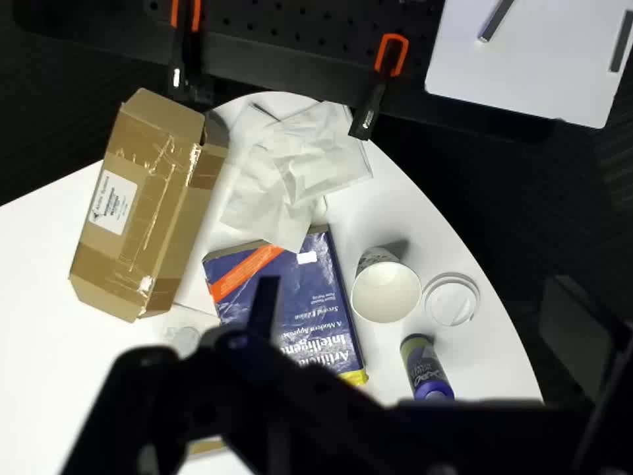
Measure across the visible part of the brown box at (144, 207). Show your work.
Real size: about 14.2 cm
Opposite edges: (95, 190), (199, 227)
Apparent size = sqrt((199 - 95)^2 + (227 - 190)^2) = 110 px
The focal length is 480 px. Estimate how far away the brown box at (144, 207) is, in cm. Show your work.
Depth = focal length * real size / apparent size = 480 * 14.2 / 110 = 62.0 cm
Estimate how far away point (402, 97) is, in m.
0.58
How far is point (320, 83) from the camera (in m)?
0.59
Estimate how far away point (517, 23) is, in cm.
55.4
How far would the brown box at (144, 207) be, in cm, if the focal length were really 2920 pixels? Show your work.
Depth = focal length * real size / apparent size = 2920 * 14.2 / 110 = 376.9 cm
